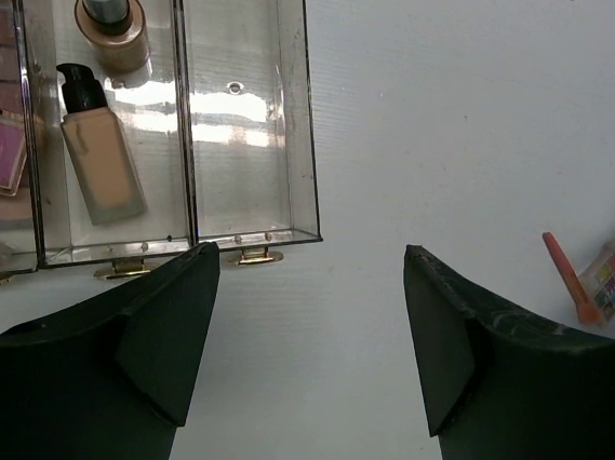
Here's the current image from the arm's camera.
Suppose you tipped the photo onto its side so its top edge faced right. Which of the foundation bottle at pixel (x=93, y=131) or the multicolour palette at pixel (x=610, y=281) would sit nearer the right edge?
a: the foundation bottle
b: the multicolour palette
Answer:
a
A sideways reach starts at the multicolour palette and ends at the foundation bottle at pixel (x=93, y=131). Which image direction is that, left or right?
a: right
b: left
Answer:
b
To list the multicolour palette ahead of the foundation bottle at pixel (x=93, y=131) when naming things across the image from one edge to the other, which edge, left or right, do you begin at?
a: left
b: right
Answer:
b
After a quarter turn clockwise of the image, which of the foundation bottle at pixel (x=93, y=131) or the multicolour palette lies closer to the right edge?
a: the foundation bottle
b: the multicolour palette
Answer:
a
